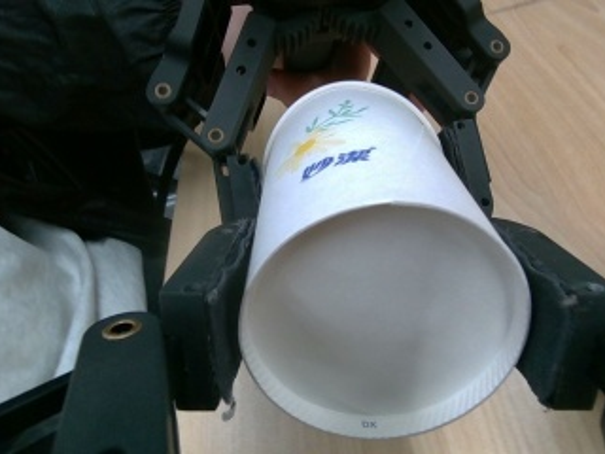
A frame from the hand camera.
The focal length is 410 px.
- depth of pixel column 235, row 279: 7.9 cm
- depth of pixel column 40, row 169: 37.4 cm
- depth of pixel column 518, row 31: 36.3 cm
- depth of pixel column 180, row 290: 7.0 cm
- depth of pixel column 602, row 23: 33.7 cm
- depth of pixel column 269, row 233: 7.4 cm
